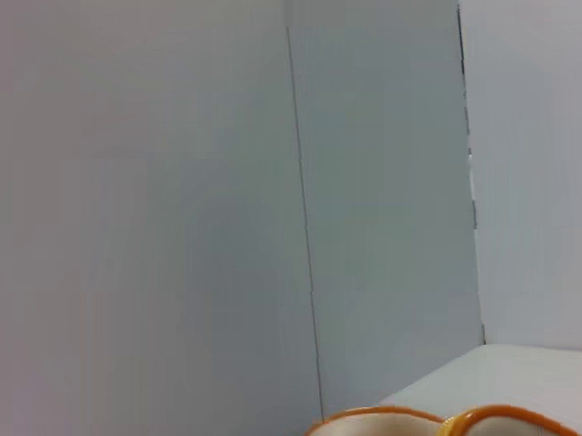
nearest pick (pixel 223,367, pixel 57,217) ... pixel 57,217
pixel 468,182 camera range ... 38.6 inches
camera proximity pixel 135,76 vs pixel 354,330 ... pixel 135,76
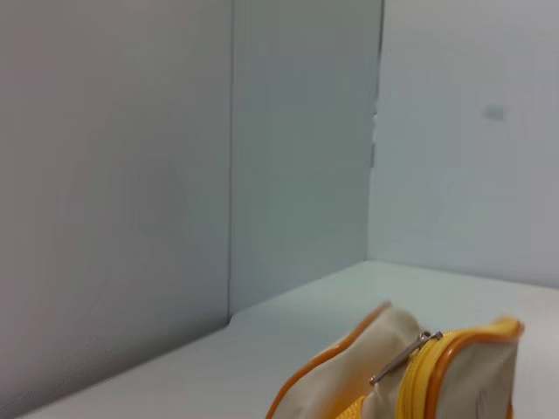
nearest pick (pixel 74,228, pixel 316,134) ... pixel 74,228
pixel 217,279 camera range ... 25.4 inches
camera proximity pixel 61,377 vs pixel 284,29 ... pixel 61,377
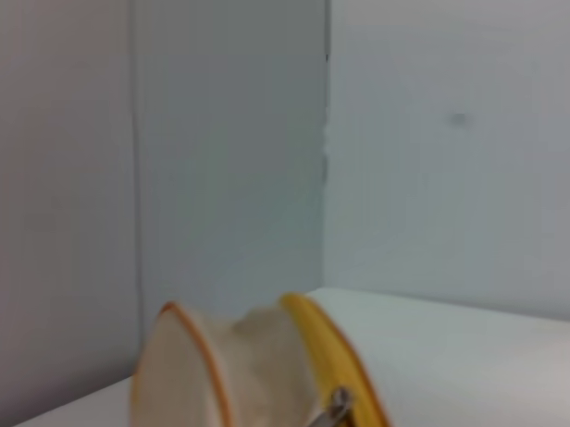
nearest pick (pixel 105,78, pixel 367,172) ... pixel 105,78
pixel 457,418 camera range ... 18.5 inches
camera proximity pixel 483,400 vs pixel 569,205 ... pixel 483,400
